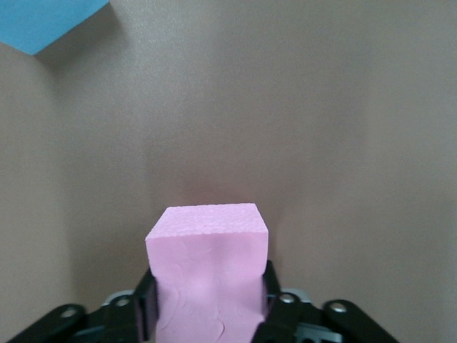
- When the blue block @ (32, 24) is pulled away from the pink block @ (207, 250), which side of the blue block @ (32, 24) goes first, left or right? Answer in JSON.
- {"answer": "left"}
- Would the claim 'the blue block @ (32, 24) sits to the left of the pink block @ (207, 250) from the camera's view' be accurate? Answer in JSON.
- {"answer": "yes"}
